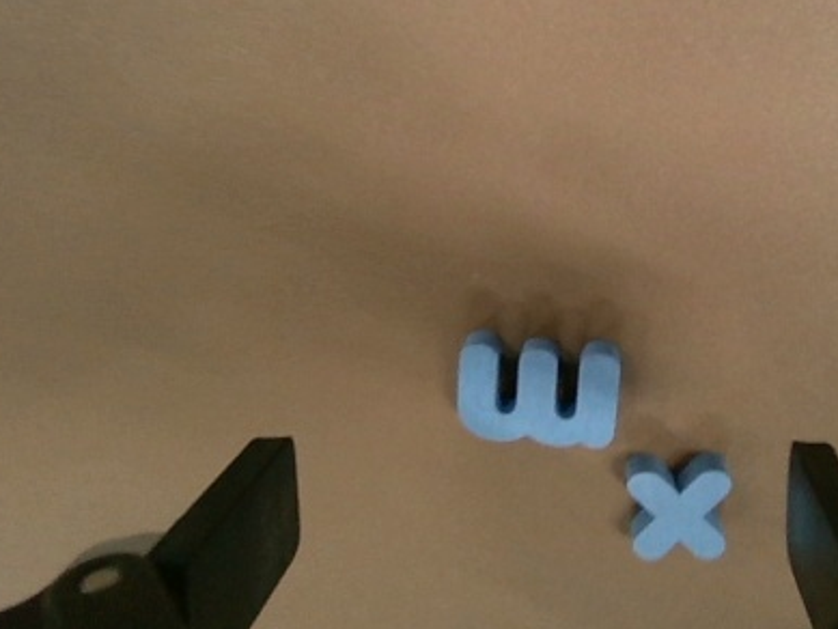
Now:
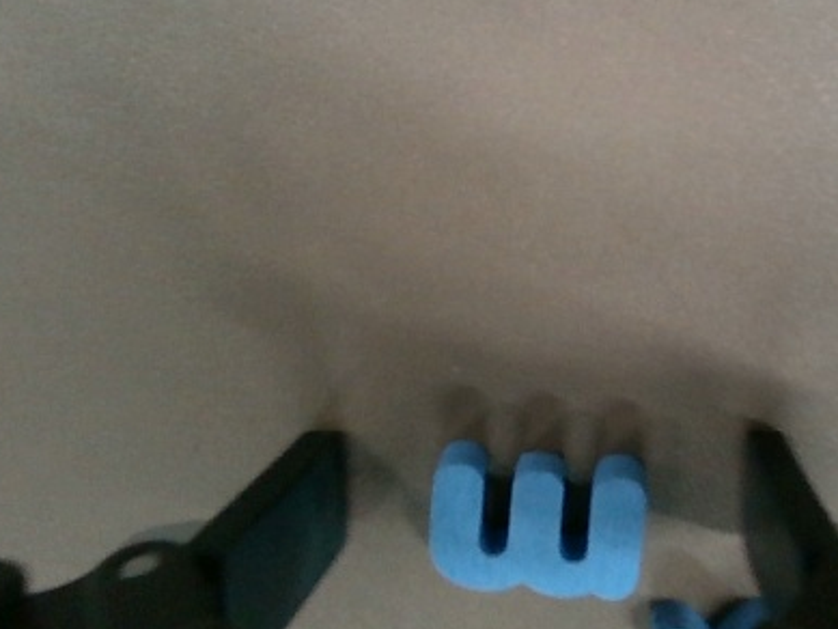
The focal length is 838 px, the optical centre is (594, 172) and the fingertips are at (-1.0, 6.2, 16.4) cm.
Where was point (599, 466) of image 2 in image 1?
[585, 348]
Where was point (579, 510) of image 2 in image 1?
[570, 381]
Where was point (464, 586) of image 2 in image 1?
[483, 437]
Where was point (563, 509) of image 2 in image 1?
[557, 380]
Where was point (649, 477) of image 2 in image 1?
[623, 356]
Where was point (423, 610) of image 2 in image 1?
[451, 455]
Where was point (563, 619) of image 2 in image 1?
[558, 462]
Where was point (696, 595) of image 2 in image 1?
[661, 448]
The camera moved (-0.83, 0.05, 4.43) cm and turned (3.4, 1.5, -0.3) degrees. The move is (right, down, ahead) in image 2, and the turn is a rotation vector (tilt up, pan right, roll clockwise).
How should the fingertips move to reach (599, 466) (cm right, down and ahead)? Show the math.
Same point in image 1: (585, 348)
Lens distortion: small
Without the rotation = (585, 348) rotated by (-3.4, -1.5, 0.3) degrees = (562, 401)
Parallax in y = 401 - 466 = -65 px
Pixels from centre = 401 - 172 = 229 px
Depth = (focal length × move down - pixels from centre × move ahead) / parallax = (838 × 0.05 - 229 × 4.43) / (-65) = (41.9 - 1014.47) / (-65) = -972.57 / (-65) = 15.0 cm
Right of the camera = (x - centre x) × depth / focal length = (599 - 594) × 15.0 / 838 = 0.1 cm
Down from the camera = (y - centre y) × depth / focal length = (466 - 172) × 15.0 / 838 = 5.3 cm
From the fingertips = (right, down, depth) - fingertips = (0.1, 5.3, 15.0) - (-1.0, 6.2, 16.4) = (1.1, -0.9, -1.4) cm
Between the fingers? maybe
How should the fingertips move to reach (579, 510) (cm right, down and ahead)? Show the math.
Same point in image 1: (570, 381)
Lens distortion: small
Without the rotation = (570, 381) rotated by (-3.4, -1.5, 0.3) degrees = (546, 435)
Parallax in y = 435 - 510 = -75 px
Pixels from centre = 435 - 172 = 263 px
Depth = (focal length × move down - pixels from centre × move ahead) / parallax = (838 × 0.05 - 263 × 4.43) / (-75) = (41.9 - 1165.09) / (-75) = -1123.19 / (-75) = 15.0 cm
Right of the camera = (x - centre x) × depth / focal length = (579 - 594) × 15.0 / 838 = -0.3 cm
Down from the camera = (y - centre y) × depth / focal length = (510 - 172) × 15.0 / 838 = 6.1 cm
From the fingertips = (right, down, depth) - fingertips = (-0.3, 6.1, 15.0) - (-1.0, 6.2, 16.4) = (0.7, -0.1, -1.4) cm
Between the fingers? yes
